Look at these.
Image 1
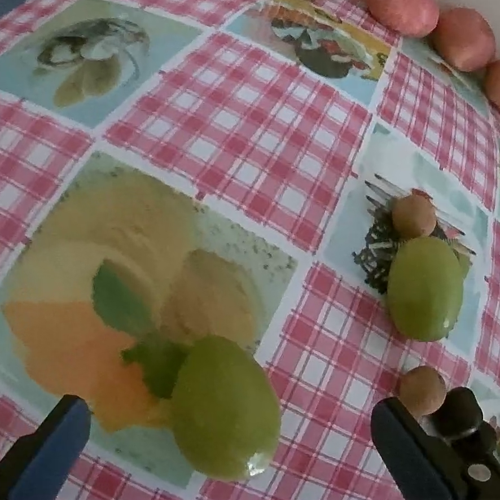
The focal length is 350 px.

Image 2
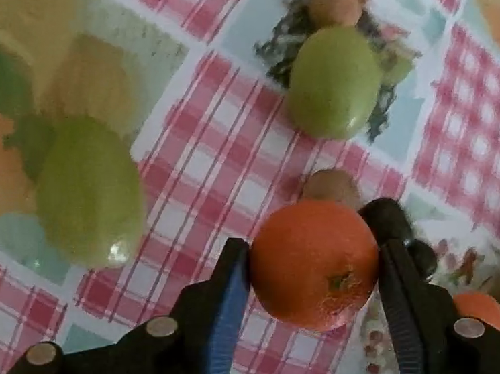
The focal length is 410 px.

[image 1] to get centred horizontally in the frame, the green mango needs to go left.
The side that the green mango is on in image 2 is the right.
